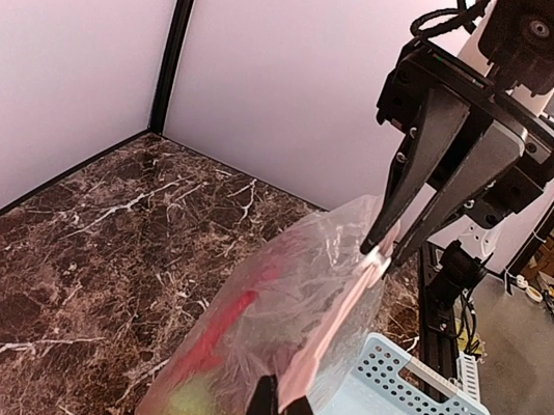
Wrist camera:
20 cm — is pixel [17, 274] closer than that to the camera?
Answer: nope
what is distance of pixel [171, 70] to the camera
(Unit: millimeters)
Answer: about 811 mm
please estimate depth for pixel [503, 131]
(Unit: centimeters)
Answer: about 13.1 cm
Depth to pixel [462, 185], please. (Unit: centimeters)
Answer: about 13.2 cm
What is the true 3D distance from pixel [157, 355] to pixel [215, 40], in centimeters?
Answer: about 68.5 cm
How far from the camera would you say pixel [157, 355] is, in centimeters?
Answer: about 38.9 cm
